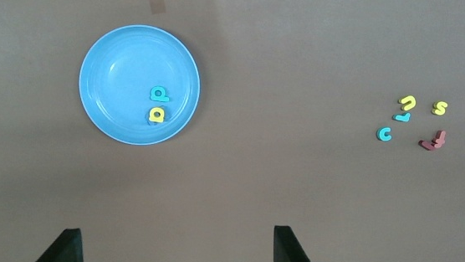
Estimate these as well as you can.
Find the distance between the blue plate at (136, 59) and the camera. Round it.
0.54 meters
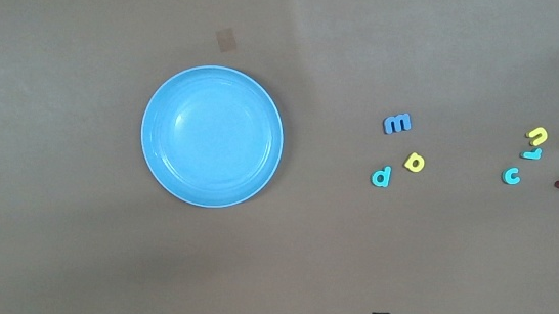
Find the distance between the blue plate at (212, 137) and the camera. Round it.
0.57 meters
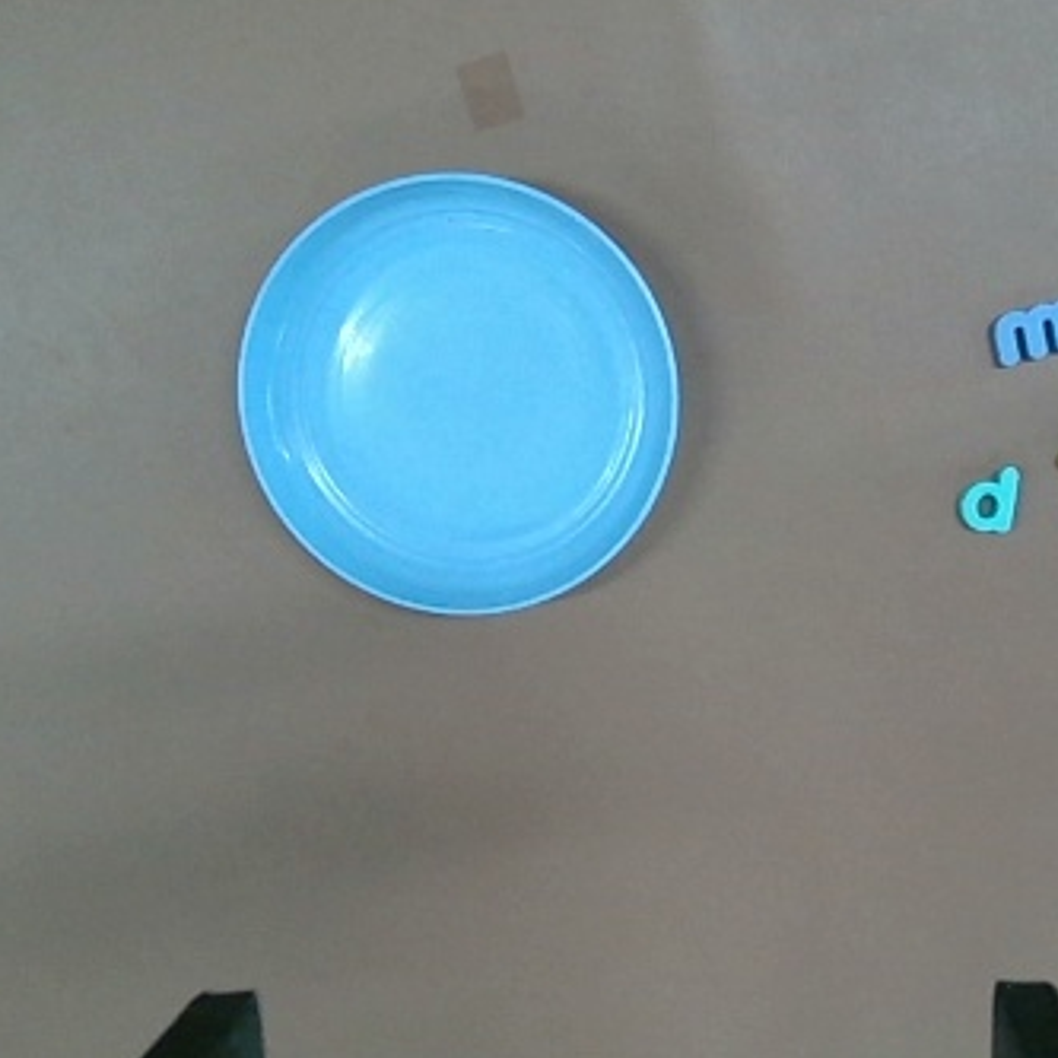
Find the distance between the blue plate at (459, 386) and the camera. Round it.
0.57 meters
